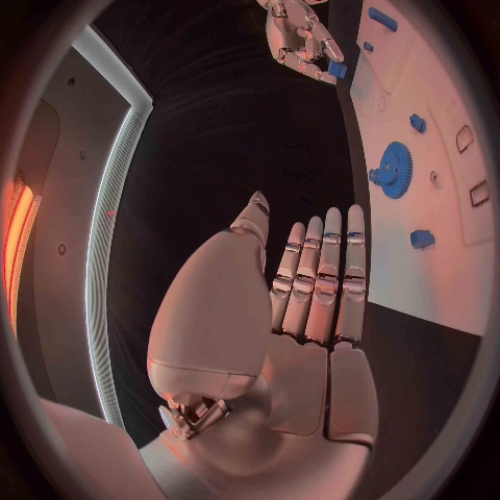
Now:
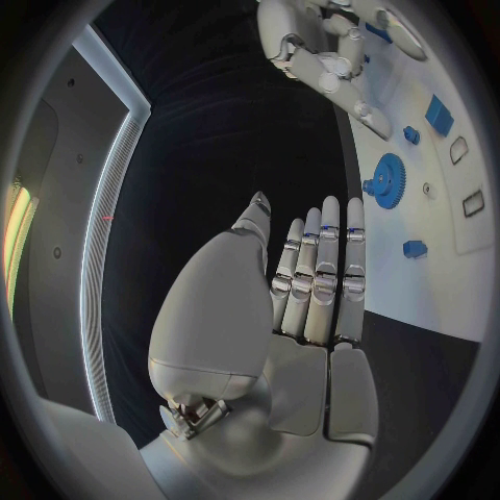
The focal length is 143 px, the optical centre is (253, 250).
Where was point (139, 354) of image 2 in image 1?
[145, 347]
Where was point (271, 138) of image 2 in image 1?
[274, 128]
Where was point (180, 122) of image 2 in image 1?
[182, 115]
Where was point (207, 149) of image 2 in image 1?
[210, 141]
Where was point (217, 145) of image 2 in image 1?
[220, 137]
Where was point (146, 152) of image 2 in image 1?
[149, 147]
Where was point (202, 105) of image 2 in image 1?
[204, 98]
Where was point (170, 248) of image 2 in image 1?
[174, 241]
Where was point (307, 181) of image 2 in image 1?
[312, 172]
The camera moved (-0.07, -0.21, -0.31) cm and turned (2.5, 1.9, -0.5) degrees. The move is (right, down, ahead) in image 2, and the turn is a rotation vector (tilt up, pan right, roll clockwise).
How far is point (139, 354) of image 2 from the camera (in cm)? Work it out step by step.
In image 1: (145, 347)
Lens distortion: too large to triangulate
Depth: about 72.8 cm
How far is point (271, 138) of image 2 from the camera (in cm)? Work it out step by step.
In image 1: (274, 128)
Lens distortion: too large to triangulate
Depth: about 66.3 cm
